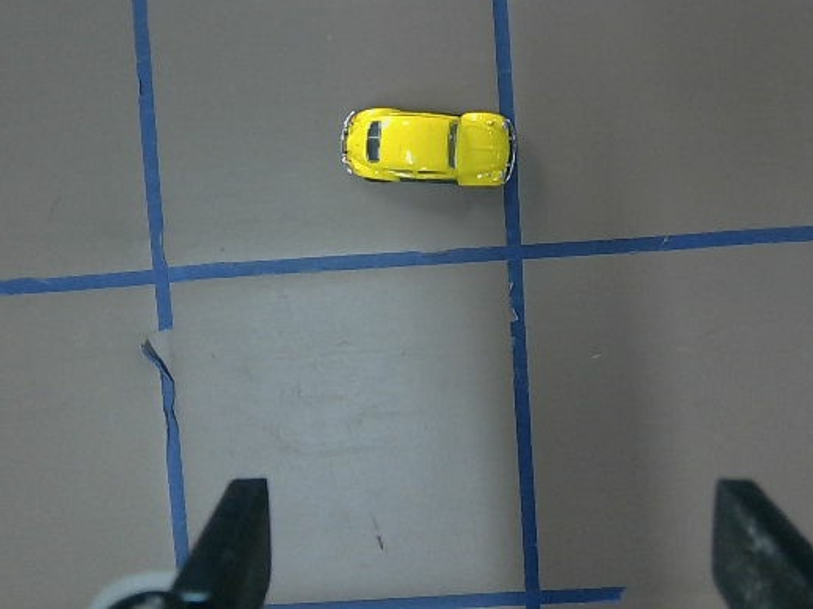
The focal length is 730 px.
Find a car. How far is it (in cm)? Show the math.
Pixel: (391, 145)
Edge pixels: (341, 142), (513, 150)
Size in pixels = √((513 - 341)² + (150 - 142)²) = 172 px
Physical size ≈ 11.2 cm
Distance = focal length × physical size / size in pixels = 730 × 11.2 / 172 = 47.5 cm
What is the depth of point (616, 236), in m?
0.488
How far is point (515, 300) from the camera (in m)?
0.491
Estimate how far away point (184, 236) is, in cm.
49.2
